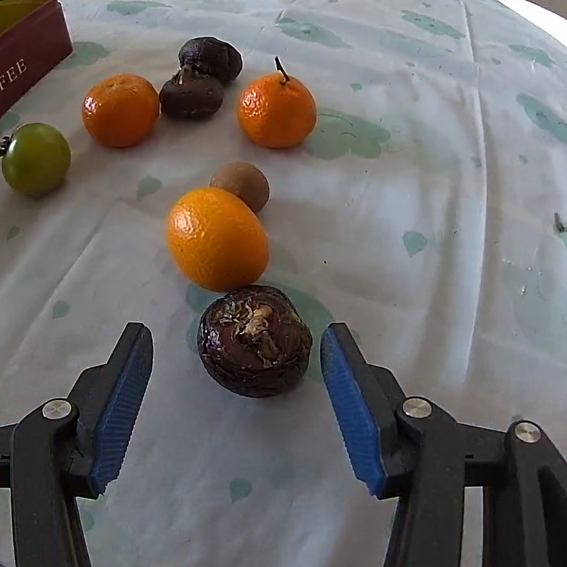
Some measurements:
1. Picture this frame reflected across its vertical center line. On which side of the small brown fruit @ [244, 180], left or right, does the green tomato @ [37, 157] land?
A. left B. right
B. right
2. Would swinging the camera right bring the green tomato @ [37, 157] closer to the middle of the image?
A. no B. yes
A. no
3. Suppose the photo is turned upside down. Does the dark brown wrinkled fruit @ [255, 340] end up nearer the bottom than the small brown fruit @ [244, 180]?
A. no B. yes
A. no
